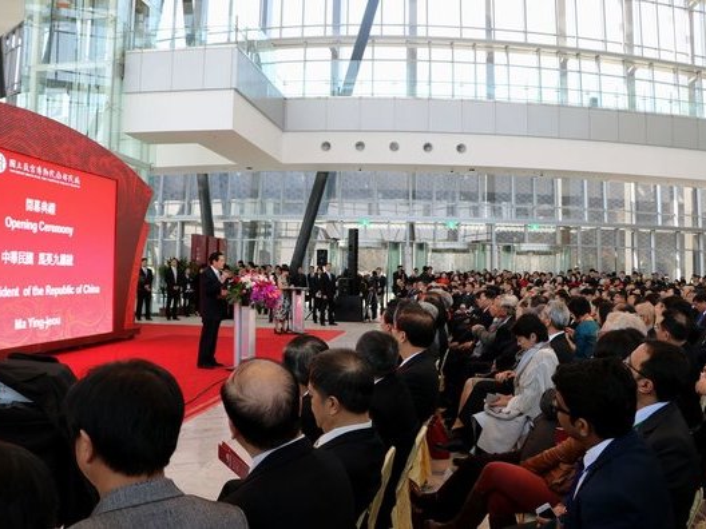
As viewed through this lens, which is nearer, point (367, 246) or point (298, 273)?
point (298, 273)

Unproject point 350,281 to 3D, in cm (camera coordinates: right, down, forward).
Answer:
(-6, 46, 1663)

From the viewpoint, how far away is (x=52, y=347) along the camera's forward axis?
26.0 ft

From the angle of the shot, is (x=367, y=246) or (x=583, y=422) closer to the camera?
(x=583, y=422)

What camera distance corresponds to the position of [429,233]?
65.9 ft

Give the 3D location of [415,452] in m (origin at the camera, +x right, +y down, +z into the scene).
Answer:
(0.28, 0.86, 2.75)

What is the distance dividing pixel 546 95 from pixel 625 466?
15.5m

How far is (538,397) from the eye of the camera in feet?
12.6

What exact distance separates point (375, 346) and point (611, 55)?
19325 millimetres

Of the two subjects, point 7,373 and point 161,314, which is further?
point 161,314

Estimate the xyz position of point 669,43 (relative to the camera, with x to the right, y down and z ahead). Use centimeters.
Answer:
(1083, -758, 2074)

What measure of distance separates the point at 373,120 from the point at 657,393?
525 inches

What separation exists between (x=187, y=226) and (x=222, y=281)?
1254cm

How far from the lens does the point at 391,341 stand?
3.07m

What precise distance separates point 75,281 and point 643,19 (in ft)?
66.5

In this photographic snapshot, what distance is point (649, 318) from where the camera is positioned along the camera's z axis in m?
5.98

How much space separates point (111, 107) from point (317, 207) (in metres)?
7.03

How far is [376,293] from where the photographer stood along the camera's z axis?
17.2 meters

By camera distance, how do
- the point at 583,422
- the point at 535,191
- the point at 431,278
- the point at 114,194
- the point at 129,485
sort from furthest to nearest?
the point at 535,191, the point at 431,278, the point at 114,194, the point at 583,422, the point at 129,485

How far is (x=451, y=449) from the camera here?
15.9ft

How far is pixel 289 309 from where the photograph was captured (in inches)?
505

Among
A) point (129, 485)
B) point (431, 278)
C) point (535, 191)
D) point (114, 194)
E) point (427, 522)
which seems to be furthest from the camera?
point (535, 191)

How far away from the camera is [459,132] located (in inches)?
598
